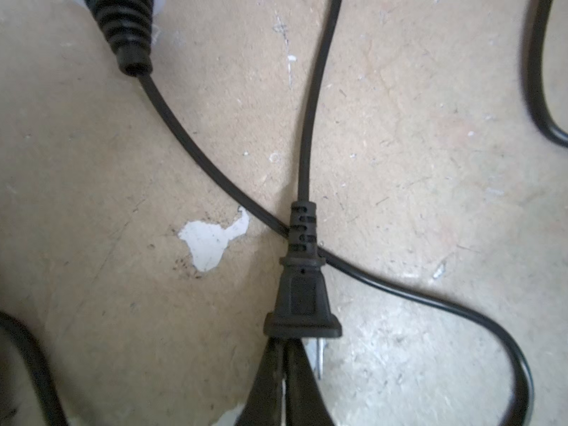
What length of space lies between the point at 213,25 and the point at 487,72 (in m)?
0.131

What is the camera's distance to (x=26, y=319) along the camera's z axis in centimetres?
9.6

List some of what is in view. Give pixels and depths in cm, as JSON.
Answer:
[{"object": "plug", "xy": [302, 298], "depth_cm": 8.7}]

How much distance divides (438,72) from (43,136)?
0.586 feet

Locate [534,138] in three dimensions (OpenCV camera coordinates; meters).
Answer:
(0.119, -0.033, 0.112)

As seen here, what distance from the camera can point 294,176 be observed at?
4.15 inches

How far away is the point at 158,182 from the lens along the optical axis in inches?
4.03

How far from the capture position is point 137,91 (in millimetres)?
104

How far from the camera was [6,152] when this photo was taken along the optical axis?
100mm

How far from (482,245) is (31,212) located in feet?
0.640

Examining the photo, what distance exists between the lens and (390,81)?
0.362 feet

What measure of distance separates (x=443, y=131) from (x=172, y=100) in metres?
0.124

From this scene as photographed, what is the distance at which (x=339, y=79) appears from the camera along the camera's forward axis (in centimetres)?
10.9

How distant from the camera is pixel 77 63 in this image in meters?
0.104

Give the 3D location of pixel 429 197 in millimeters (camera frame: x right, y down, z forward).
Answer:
(66, -7, 108)
